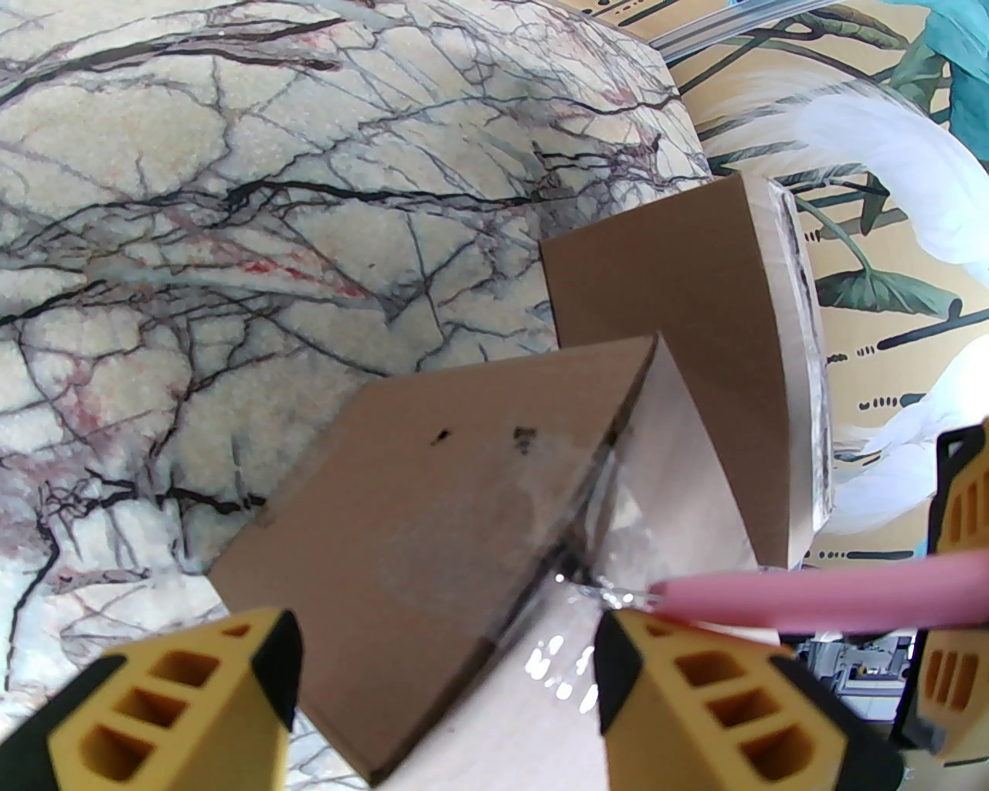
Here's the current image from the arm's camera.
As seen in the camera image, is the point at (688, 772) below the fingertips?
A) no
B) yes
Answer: B
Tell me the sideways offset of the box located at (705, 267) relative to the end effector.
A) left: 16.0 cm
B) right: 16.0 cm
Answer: B
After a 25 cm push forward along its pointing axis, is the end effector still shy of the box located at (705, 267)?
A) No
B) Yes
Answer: A
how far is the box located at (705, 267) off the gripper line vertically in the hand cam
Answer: up: 2.0 cm
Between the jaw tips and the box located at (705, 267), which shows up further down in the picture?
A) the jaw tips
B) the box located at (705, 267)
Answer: A
